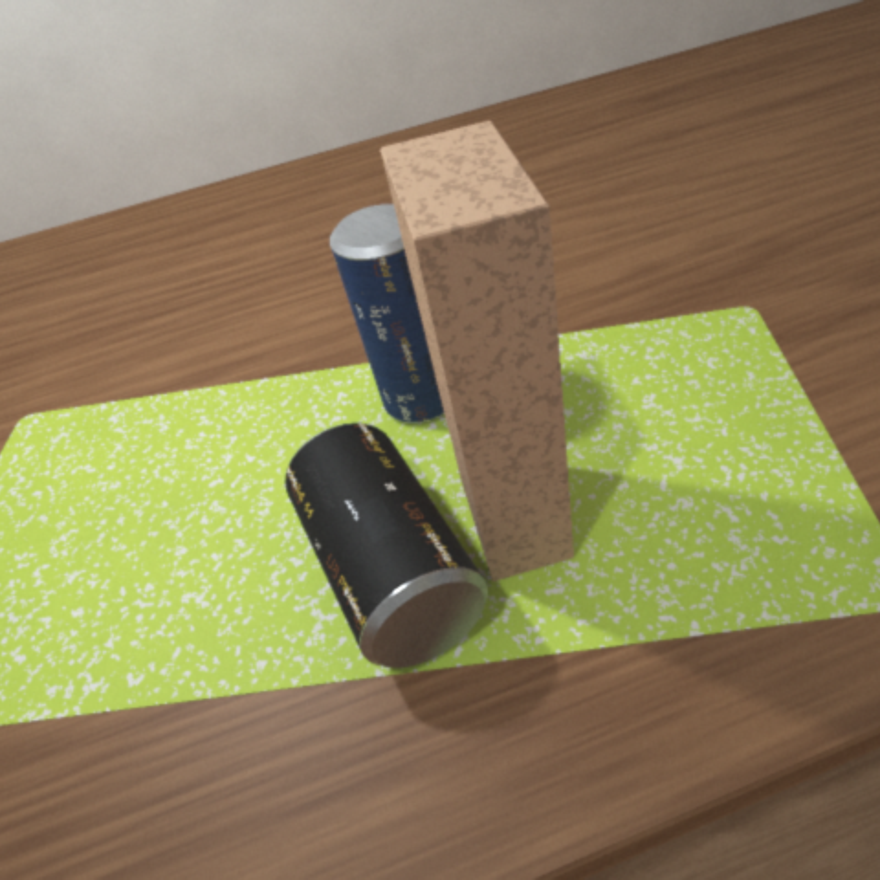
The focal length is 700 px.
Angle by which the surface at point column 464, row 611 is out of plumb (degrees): 0
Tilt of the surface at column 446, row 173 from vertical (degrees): 90
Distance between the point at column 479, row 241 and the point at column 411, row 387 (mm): 215
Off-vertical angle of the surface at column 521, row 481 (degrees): 0
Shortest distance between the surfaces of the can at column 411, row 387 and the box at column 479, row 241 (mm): 56
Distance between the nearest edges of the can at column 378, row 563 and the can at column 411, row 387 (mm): 45
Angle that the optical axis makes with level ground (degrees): 46
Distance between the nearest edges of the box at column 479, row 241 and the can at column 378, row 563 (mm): 10
